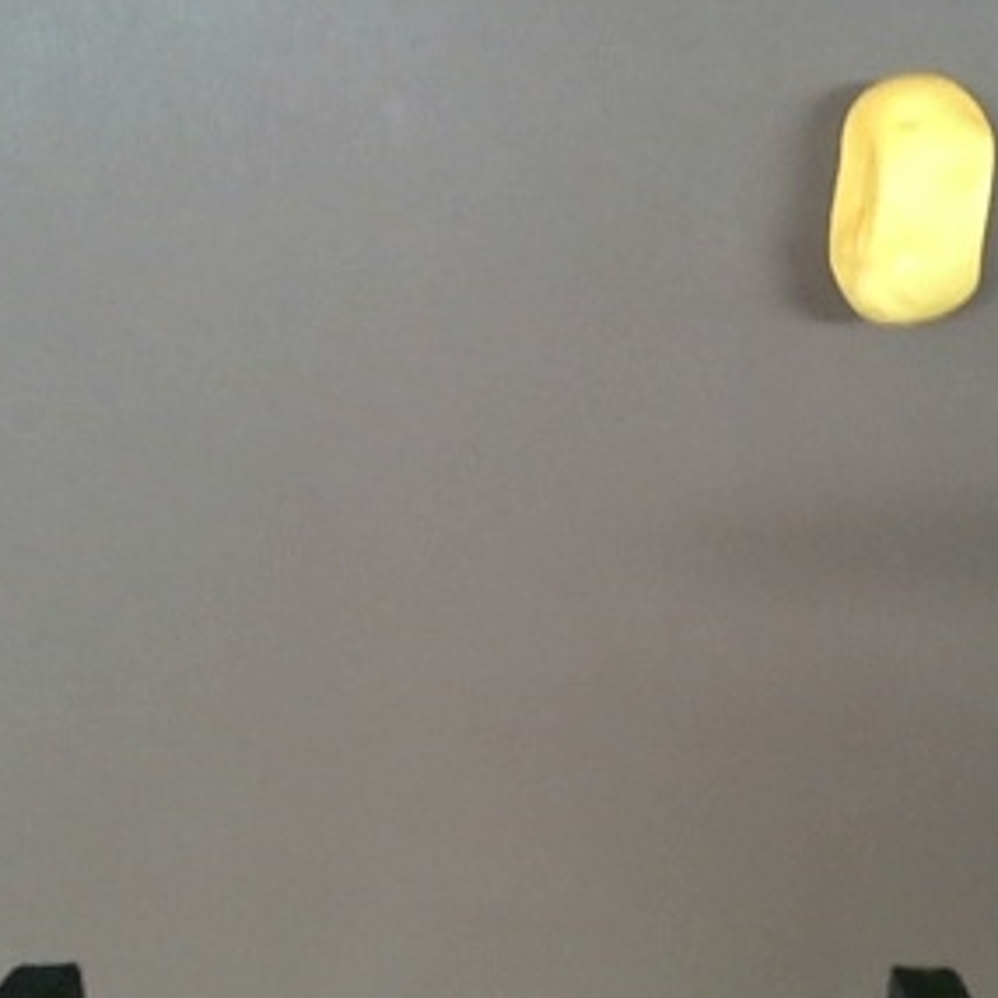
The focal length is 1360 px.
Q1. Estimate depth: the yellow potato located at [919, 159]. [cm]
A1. 48.9 cm, roughly.

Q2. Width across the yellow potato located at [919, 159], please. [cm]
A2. Something like 5.6 cm.

